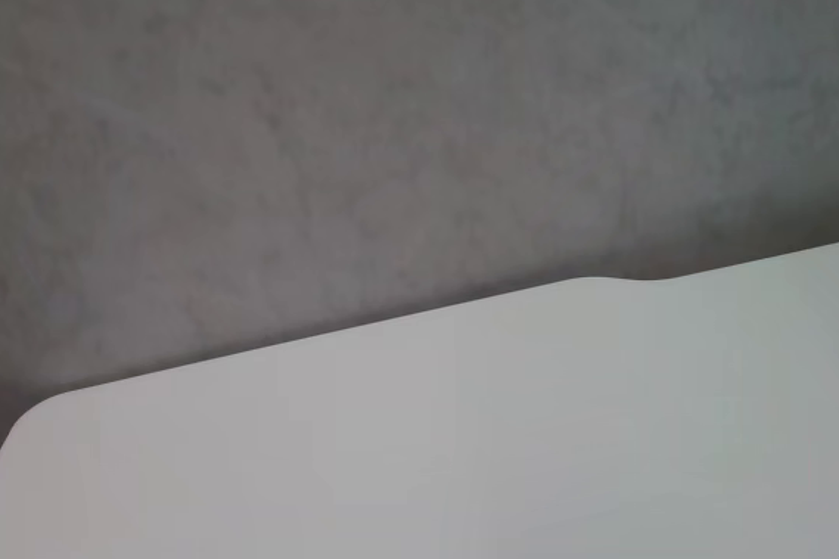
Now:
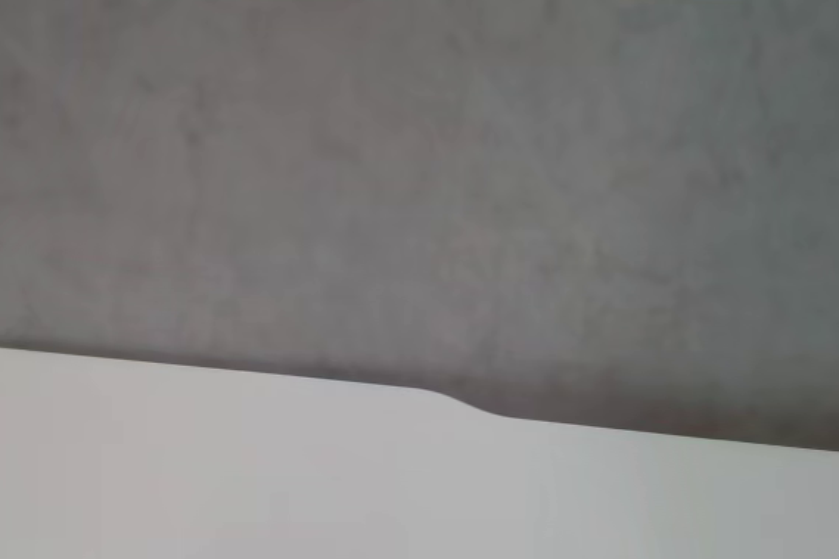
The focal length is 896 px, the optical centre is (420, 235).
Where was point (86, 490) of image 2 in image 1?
[292, 472]
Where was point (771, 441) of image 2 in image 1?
out of view
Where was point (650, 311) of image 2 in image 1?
[787, 121]
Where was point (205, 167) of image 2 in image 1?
[288, 143]
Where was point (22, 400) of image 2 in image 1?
[214, 406]
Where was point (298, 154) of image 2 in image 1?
[368, 98]
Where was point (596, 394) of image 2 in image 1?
[757, 223]
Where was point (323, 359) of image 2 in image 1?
[468, 280]
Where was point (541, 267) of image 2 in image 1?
[653, 118]
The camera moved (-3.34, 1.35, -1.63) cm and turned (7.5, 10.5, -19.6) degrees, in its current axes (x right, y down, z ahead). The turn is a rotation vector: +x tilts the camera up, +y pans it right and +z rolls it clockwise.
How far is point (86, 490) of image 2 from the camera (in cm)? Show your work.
Match in image 1: (292, 472)
Lens distortion: small
Without the rotation = (292, 472) rotated by (-7.5, -10.5, 19.6) degrees = (9, 524)
Shift in x = 9 - 86 = -77 px
Pixels from centre = 9 - 420 = -411 px
Depth = (focal length * move right - pixels from centre * move ahead) / shift = (896 * (-3.34) - (-411) * (-1.63)) / (-77) = (-2992.64 - 669.93) / (-77) = -3662.57 / (-77) = 47.6 cm
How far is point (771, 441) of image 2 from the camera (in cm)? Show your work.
Match in image 1: out of view, so can't triangulate
Estimated depth ≈ 63.0 cm
